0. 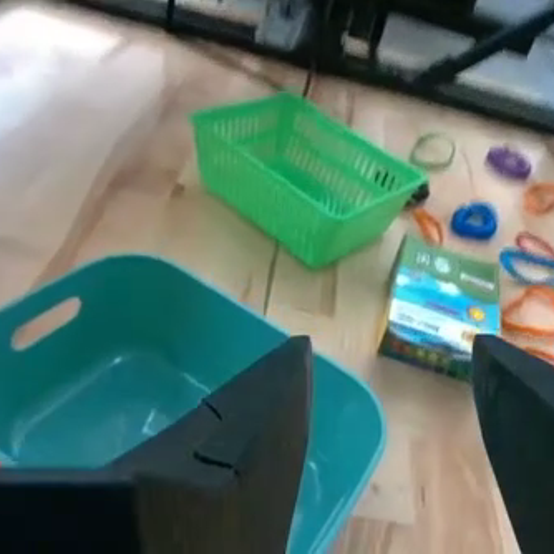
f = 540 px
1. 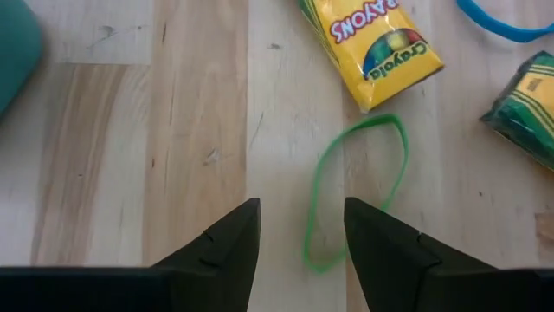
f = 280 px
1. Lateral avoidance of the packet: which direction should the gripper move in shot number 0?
left
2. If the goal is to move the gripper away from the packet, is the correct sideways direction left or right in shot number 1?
left
